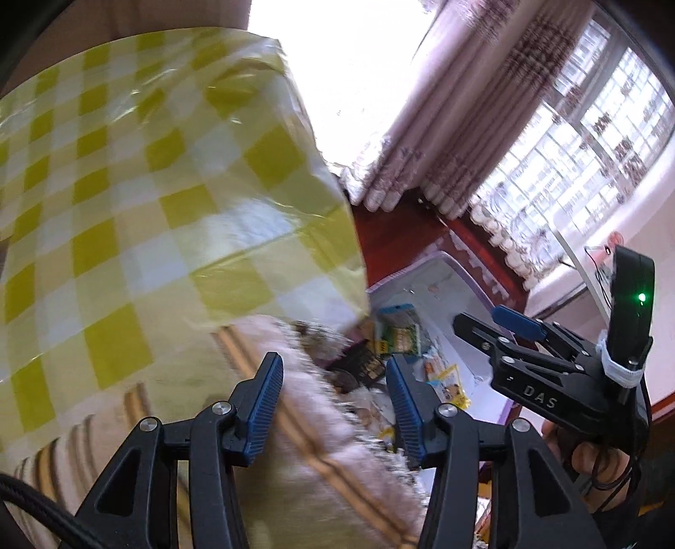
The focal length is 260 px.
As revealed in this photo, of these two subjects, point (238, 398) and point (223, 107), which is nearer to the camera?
point (238, 398)

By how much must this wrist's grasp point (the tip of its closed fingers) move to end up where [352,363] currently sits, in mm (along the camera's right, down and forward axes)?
(22, 53, 168)

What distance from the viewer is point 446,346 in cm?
38.3

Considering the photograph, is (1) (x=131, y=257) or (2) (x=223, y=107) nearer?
(1) (x=131, y=257)

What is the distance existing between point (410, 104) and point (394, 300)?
75.9 cm

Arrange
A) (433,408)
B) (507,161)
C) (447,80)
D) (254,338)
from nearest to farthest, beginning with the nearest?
(433,408)
(254,338)
(447,80)
(507,161)

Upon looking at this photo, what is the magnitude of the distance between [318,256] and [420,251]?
1.254 meters

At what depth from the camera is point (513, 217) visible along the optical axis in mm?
1319

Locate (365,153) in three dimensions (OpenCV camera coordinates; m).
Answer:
(0.130, -0.563, 0.978)

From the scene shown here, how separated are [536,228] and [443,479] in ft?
5.817

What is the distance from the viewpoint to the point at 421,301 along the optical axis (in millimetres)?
411

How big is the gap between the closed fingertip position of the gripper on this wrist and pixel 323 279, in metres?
0.096

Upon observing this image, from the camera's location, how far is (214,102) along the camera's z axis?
0.220 metres

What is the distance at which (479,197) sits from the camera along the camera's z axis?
1.399 m

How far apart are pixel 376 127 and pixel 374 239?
1.770 ft

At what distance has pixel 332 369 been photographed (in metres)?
0.289

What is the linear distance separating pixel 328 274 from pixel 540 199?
1656 millimetres

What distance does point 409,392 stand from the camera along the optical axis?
0.086 meters

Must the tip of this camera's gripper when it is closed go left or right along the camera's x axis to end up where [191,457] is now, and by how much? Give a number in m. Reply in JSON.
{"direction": "left", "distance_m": 0.038}

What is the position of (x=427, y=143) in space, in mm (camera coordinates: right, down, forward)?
(380, -588, 888)

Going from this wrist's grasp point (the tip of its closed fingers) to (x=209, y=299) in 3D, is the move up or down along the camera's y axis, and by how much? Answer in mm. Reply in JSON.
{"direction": "up", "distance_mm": 27}

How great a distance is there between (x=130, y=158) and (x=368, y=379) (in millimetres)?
385

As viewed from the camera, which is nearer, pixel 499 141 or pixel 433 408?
pixel 433 408

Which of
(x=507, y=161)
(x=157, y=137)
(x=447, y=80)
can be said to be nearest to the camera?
(x=157, y=137)

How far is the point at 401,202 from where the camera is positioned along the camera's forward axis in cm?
151.4

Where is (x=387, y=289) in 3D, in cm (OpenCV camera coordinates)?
(6.3, 0.0, 30.1)

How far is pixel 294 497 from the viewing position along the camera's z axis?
8.9cm
